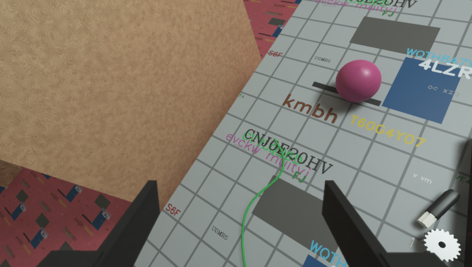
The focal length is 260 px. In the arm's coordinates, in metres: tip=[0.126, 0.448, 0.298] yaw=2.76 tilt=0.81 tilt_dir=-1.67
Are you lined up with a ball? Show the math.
Ball: at (358, 80)
Where the gripper would land if it went straight down: (299, 243)
Gap right in the image ≈ 0.103 m
Gap up in the image ≈ 0.194 m
Image right, in the arm's axes = (cos(yaw), sin(yaw)) = (cos(2.76), sin(2.76)) = (-0.928, 0.372)
Image up, in the arm's axes = (-sin(yaw), cos(yaw)) = (-0.372, -0.928)
Move = gap right × image right + gap up × image up = 0.103 × (-0.928, 0.372) + 0.194 × (-0.372, -0.928) = (-0.168, -0.142) m
Target = tip + move = (0.126, 0.448) + (-0.168, -0.142) = (-0.042, 0.306) m
Distance to move = √((-0.168)² + (-0.142)²) = 0.220 m
Lined up (within 0.02 m)? 0.220 ≥ 0.02, so no
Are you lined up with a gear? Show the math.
Gear: at (445, 242)
Where the gripper would land if it went straight down: (299, 243)
Gap right in the image ≈ 0.153 m
Gap up in the image ≈ -0.003 m
Image right, in the arm's axes = (cos(yaw), sin(yaw)) = (cos(2.76), sin(2.76)) = (-0.928, 0.372)
Image up, in the arm's axes = (-sin(yaw), cos(yaw)) = (-0.372, -0.928)
Move = gap right × image right + gap up × image up = 0.153 × (-0.928, 0.372) + (-0.003) × (-0.372, -0.928) = (-0.141, 0.060) m
Target = tip + move = (0.126, 0.448) + (-0.141, 0.060) = (-0.015, 0.508) m
Distance to move = √((-0.141)² + 0.060²) = 0.153 m
Lined up (within 0.02 m)? 0.153 ≥ 0.02, so no
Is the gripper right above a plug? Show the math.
Plug: at (438, 208)
Where the gripper would land if it went straight down: (299, 243)
Gap right in the image ≈ 0.159 m
Gap up in the image ≈ 0.033 m
Image right, in the arm's axes = (cos(yaw), sin(yaw)) = (cos(2.76), sin(2.76)) = (-0.928, 0.372)
Image up, in the arm's axes = (-sin(yaw), cos(yaw)) = (-0.372, -0.928)
Move = gap right × image right + gap up × image up = 0.159 × (-0.928, 0.372) + 0.033 × (-0.372, -0.928) = (-0.160, 0.029) m
Target = tip + move = (0.126, 0.448) + (-0.160, 0.029) = (-0.034, 0.477) m
Distance to move = √((-0.160)² + 0.029²) = 0.163 m
Lined up (within 0.02 m)? 0.163 ≥ 0.02, so no
